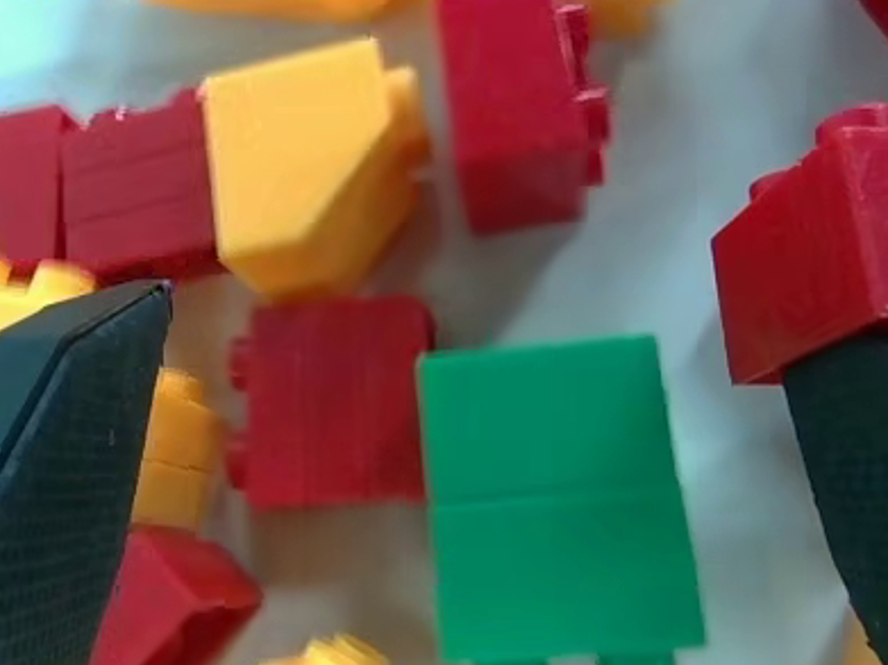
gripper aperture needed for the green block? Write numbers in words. three centimetres
